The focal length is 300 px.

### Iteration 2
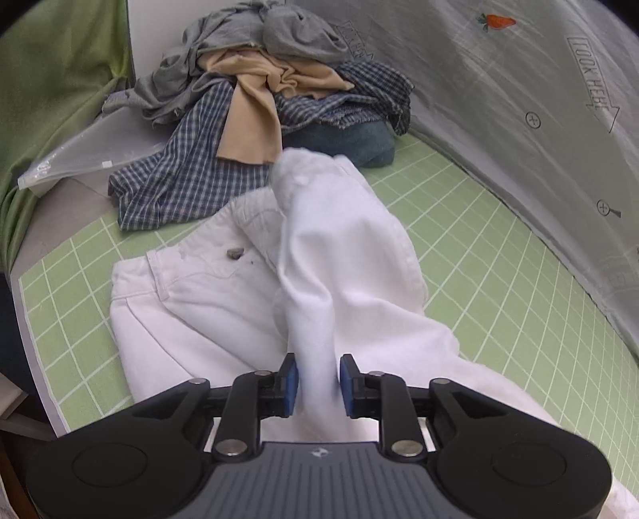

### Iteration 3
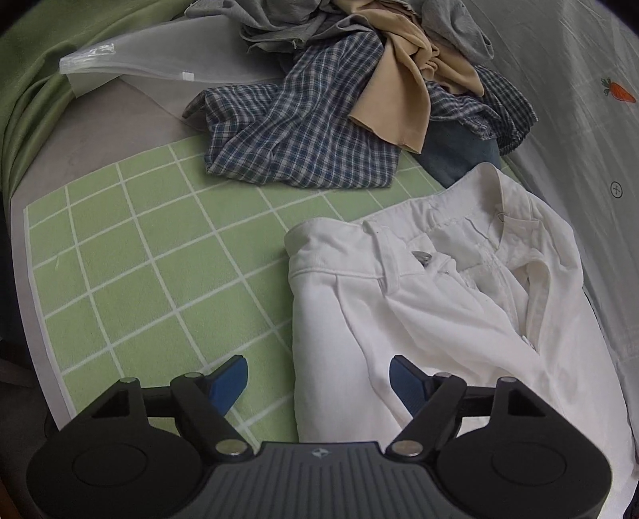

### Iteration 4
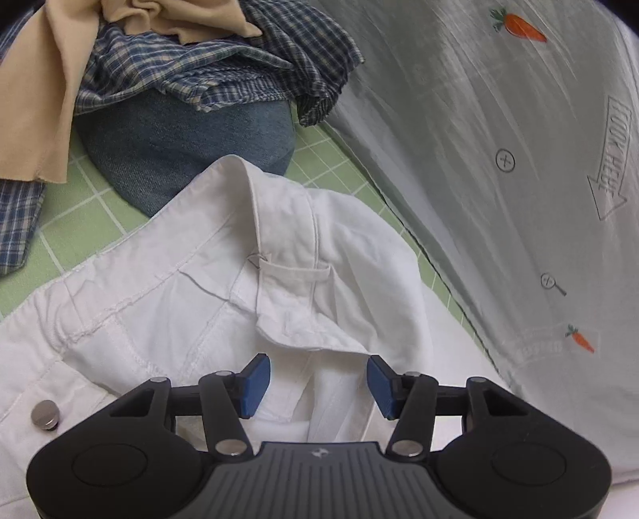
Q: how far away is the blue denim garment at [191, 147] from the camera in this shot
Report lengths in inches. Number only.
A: 6.4
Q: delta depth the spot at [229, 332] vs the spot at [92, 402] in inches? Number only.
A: 2.5
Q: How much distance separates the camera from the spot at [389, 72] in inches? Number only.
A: 11.9
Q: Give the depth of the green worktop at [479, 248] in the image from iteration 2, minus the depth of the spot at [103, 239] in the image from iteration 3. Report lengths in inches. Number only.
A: 8.0
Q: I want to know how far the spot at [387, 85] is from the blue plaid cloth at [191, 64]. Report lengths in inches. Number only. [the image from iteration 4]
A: 11.1
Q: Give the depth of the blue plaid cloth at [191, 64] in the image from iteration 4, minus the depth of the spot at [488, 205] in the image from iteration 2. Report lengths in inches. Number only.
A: -11.9
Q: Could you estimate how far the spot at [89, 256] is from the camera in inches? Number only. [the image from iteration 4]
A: 5.3
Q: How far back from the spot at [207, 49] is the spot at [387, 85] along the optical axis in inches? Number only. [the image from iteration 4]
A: 7.1
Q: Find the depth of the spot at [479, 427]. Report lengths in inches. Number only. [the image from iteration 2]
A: 2.5
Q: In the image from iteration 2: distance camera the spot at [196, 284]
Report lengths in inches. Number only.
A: 8.7
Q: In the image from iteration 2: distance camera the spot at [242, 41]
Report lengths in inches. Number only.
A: 11.6
